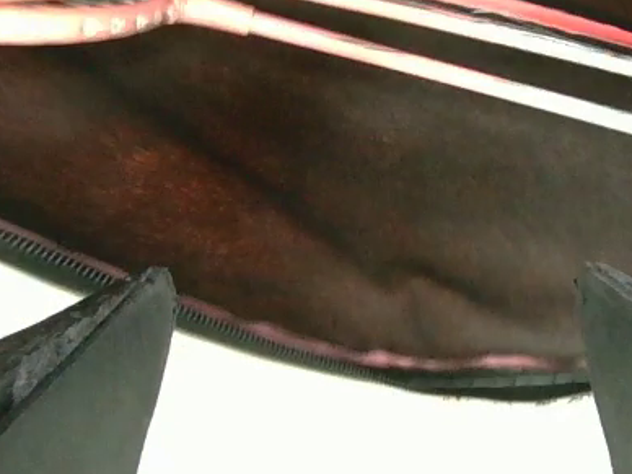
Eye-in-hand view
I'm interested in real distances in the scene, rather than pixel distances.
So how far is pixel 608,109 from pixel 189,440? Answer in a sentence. The distance of pixel 608,109 from pixel 189,440 is about 22.2 cm.
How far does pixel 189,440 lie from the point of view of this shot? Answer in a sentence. Pixel 189,440 appears at a camera distance of 30.1 cm.
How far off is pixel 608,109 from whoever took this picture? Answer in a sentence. Along the camera's viewing axis, pixel 608,109 is 28.3 cm out.
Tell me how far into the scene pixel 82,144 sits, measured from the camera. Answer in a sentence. The distance between the lens and pixel 82,144 is 28.8 cm.
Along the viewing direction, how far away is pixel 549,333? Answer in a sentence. Pixel 549,333 lies at roughly 31.3 cm from the camera.
